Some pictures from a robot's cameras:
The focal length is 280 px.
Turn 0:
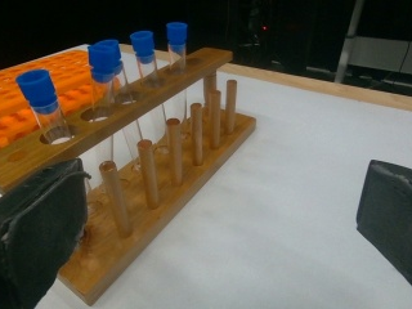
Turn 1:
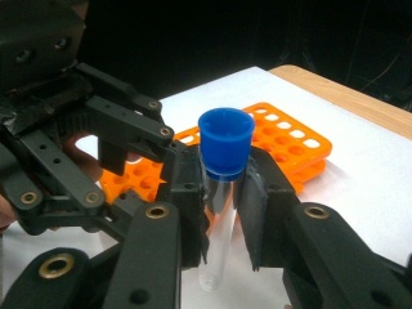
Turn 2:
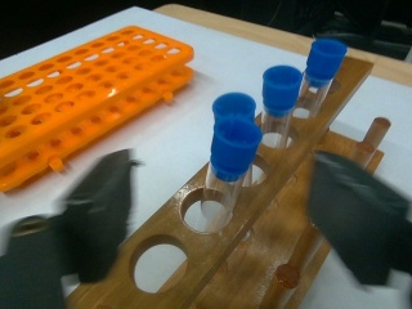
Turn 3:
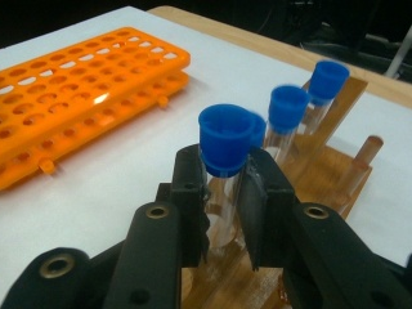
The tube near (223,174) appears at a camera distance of 8.2 centimetres.
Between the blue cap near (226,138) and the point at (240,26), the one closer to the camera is the blue cap near (226,138).
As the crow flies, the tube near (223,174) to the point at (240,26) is 158.2 centimetres.
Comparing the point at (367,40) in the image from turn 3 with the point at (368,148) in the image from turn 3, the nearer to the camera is the point at (368,148) in the image from turn 3.
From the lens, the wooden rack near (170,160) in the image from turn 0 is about 21.5 centimetres away.
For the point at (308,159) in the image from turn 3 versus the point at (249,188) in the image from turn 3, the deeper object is the point at (308,159) in the image from turn 3.
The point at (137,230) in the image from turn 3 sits 6.2 centimetres from the camera.
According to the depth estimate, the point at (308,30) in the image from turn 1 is 145.1 centimetres from the camera.
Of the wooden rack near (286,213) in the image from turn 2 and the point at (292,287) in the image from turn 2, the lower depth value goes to the point at (292,287) in the image from turn 2.
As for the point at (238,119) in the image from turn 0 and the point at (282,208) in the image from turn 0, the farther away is the point at (238,119) in the image from turn 0.
